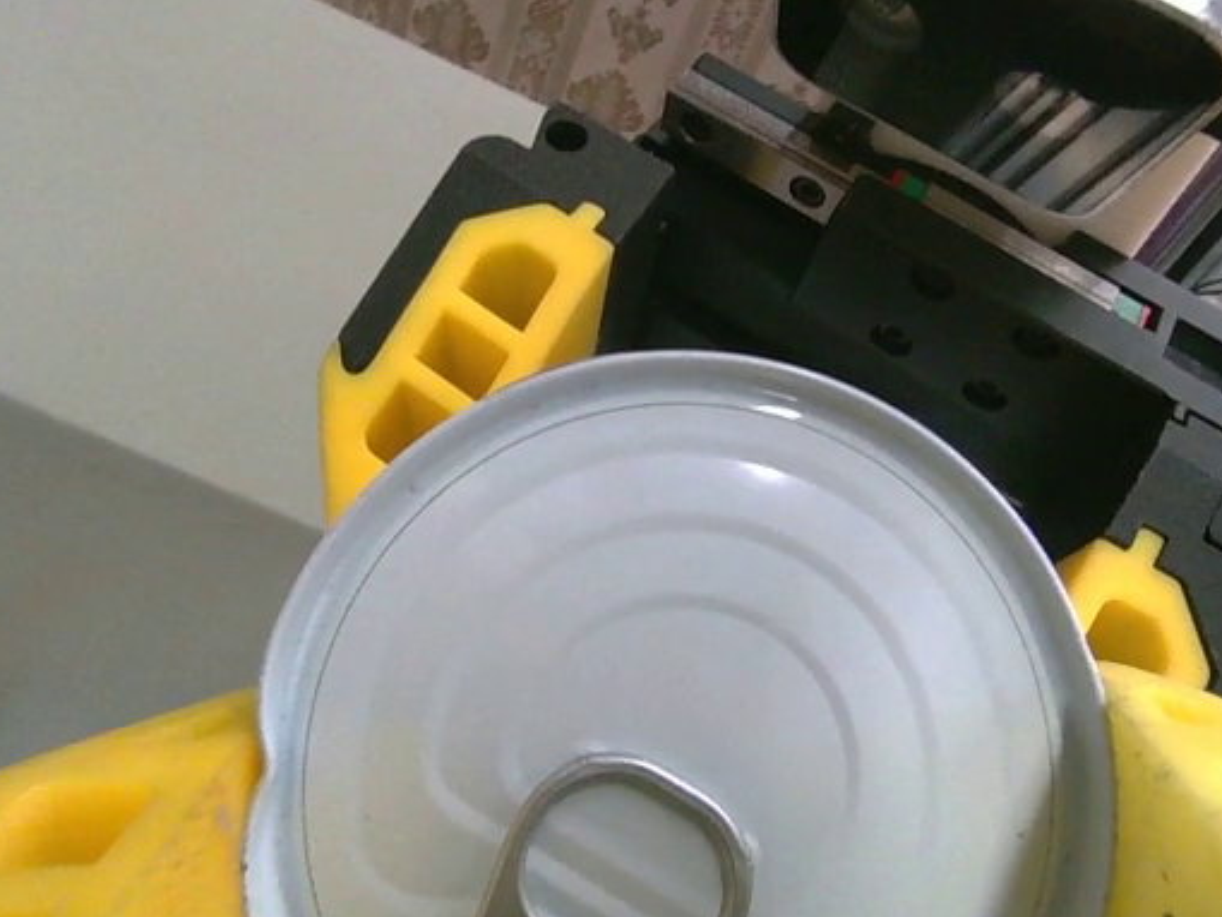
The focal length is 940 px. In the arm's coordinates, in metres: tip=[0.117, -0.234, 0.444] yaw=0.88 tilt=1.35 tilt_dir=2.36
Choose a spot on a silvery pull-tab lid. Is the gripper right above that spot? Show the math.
Silvery pull-tab lid: pixel (680, 627)
Going straight down, the gripper lands at: (688, 725)
Offset right in the image: about -0.007 m
Offset up in the image: about -0.001 m
Image right, in the arm's axes = (cos(yaw), sin(yaw)) = (cos(0.88), sin(0.88)) = (0.637, 0.771)
Image up, in the arm's axes = (-sin(yaw), cos(yaw)) = (-0.771, 0.637)
Move = offset right * image right + offset up * image up = -0.007 * (0.637, 0.771) + (-0.001) * (-0.771, 0.637) = (-0.004, -0.006) m
Goal = tip + move = (0.117, -0.234) + (-0.004, -0.006) = (0.113, -0.240) m
Distance to move = sqrt((-0.004)^2 + (-0.006)^2) = 0.007 m
Lined up (within 0.02 m)? 0.007 < 0.02, so yes
